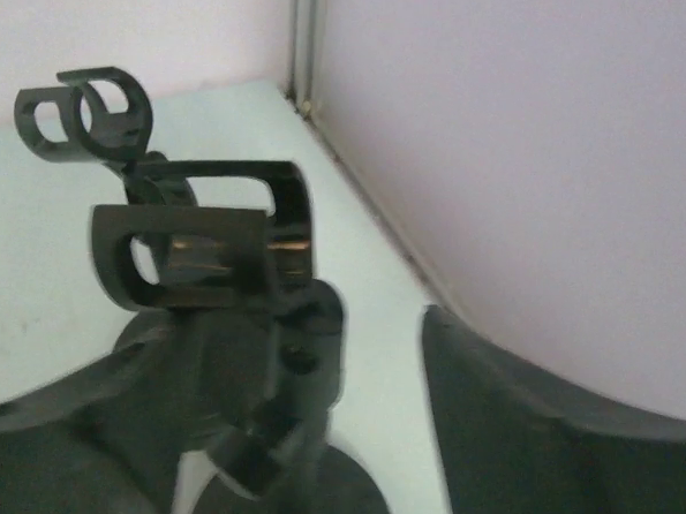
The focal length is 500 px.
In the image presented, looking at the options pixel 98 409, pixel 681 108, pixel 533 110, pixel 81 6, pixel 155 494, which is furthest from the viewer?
pixel 81 6

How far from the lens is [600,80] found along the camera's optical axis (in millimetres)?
270

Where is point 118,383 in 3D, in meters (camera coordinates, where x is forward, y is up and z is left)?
(0.086, -0.022, 0.040)

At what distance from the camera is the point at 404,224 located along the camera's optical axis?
0.478 metres

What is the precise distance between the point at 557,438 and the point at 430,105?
0.367 meters

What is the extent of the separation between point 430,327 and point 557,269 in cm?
22.9

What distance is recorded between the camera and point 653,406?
0.975 ft

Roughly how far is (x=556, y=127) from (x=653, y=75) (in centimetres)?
6.3

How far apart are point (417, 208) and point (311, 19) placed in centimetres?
24.2

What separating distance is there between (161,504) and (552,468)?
8.1 cm

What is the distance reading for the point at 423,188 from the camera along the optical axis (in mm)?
444

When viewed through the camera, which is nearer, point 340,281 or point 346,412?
point 346,412

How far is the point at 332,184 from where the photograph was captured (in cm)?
47.0

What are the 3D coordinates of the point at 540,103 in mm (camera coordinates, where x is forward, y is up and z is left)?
(309, 94, -120)

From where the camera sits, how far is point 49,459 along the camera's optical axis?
5.9 cm

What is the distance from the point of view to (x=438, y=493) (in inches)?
11.77

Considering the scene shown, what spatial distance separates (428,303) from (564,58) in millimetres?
192

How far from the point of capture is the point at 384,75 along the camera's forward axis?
0.448 m

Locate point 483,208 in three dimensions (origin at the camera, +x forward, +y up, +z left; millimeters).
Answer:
(383, 37, -106)

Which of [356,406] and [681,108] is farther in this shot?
[356,406]

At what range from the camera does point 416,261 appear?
1.474 ft

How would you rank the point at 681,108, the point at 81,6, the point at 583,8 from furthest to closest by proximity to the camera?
the point at 81,6
the point at 583,8
the point at 681,108
